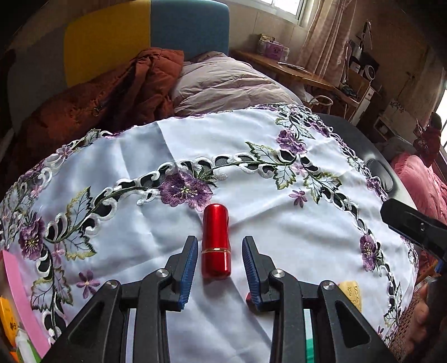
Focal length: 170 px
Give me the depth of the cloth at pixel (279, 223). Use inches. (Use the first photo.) 7.5 inches.
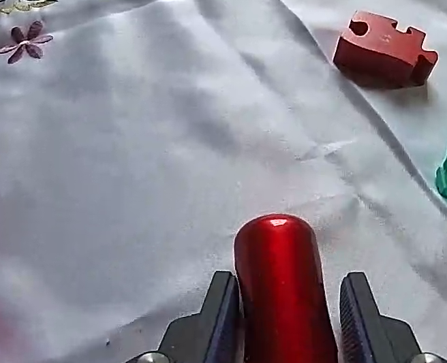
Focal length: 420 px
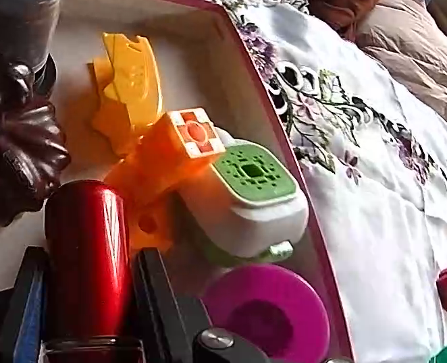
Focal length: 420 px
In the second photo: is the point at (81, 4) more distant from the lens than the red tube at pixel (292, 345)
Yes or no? Yes.
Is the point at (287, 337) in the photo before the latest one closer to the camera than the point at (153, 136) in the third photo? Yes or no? Yes.
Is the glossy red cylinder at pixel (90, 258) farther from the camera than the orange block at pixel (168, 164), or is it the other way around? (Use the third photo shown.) The orange block.
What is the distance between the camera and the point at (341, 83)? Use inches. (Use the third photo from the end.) 40.0 inches.
